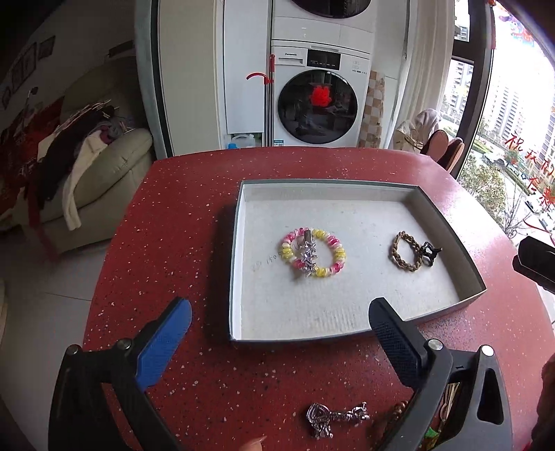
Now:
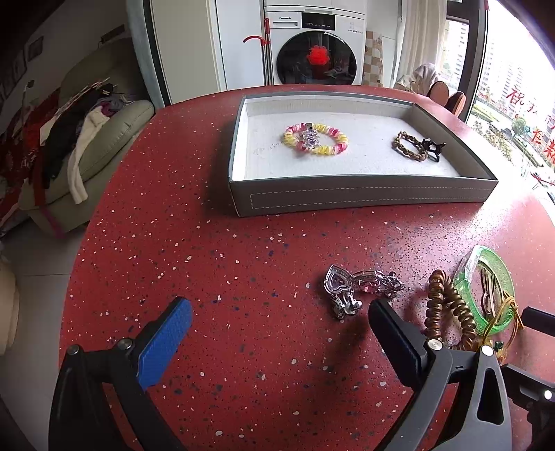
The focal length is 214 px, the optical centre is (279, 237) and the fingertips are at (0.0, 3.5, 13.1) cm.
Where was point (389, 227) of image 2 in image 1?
[369, 360]
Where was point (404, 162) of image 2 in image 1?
[398, 277]
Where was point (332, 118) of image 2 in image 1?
[332, 212]
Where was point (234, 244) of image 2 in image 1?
[235, 376]
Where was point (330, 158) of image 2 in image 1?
[325, 280]
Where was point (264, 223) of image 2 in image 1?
[260, 358]
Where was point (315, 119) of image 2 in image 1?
[314, 215]
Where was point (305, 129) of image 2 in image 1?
[303, 238]
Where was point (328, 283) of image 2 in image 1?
[310, 414]
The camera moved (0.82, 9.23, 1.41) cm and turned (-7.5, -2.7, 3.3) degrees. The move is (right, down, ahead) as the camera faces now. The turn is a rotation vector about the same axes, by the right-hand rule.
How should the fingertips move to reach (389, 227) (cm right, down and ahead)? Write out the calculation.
Match in image 1: (369, 360)
Lens distortion: too large to triangulate
Depth ≈ 15.2 cm
Right of the camera ≈ 8.6 cm
Down from the camera ≈ -0.7 cm
From the fingertips = (right, down, depth) - fingertips = (8.6, -0.7, 15.2) - (0.0, 3.5, 13.1) = (8.6, -4.2, 2.1) cm
If I closed now, would that point be between the fingertips? no
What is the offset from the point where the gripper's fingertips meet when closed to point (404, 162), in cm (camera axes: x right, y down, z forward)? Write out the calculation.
Match in image 1: (398, 277)
Lens distortion: too large to triangulate
Depth ≈ 19.8 cm
Right of the camera ≈ 13.9 cm
Down from the camera ≈ -8.2 cm
From the fingertips = (right, down, depth) - fingertips = (13.9, -8.2, 19.8) - (0.0, 3.5, 13.1) = (13.9, -11.7, 6.7) cm
If I closed now, would that point be between the fingertips? no
